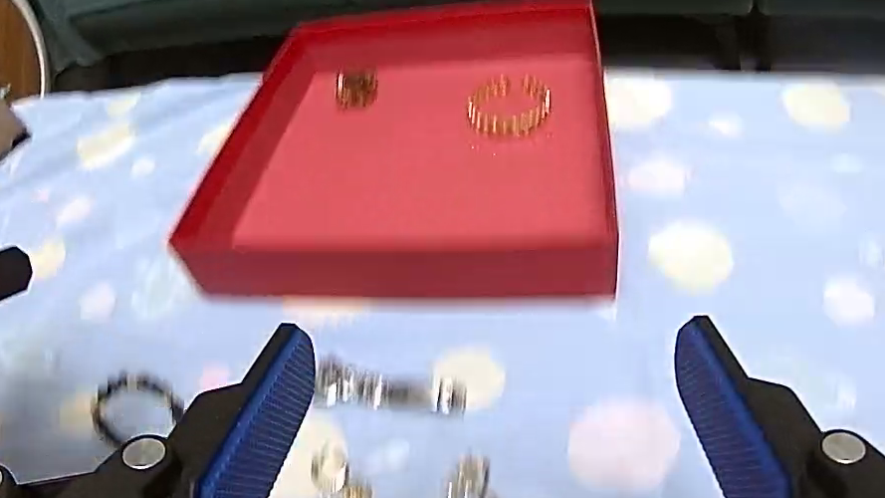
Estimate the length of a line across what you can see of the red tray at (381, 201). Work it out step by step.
Actual span ≈ 25.2 cm
Opposite edges: (216, 156), (609, 146)
Span in the image = √((609 − 216)² + (156 − 146)²) = 393 px
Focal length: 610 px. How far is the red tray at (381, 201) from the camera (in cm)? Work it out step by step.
Distance from the camera = focal length × actual span ÷ span in the image = 610 × 25.2 ÷ 393 = 39.1 cm
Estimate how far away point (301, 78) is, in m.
0.48
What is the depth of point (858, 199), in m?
0.32
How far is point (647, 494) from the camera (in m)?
0.22
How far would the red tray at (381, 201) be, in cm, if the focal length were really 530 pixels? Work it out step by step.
Distance from the camera = focal length × actual span ÷ span in the image = 530 × 25.2 ÷ 393 = 34.0 cm
